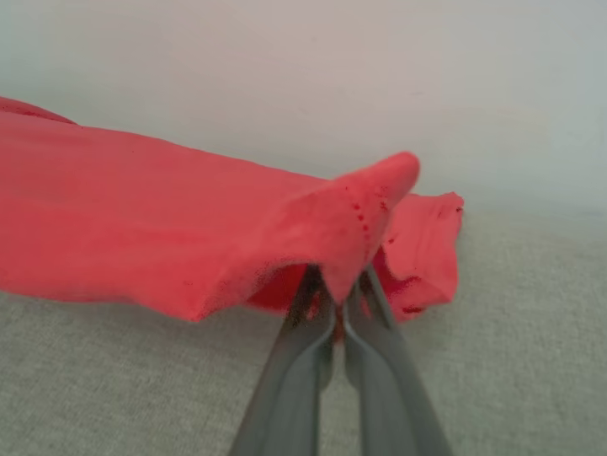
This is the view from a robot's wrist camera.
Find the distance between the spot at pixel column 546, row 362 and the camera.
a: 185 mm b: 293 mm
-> a
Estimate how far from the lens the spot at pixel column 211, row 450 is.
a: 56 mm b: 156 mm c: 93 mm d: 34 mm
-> b
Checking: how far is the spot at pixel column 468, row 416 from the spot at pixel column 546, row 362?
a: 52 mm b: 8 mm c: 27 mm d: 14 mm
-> a
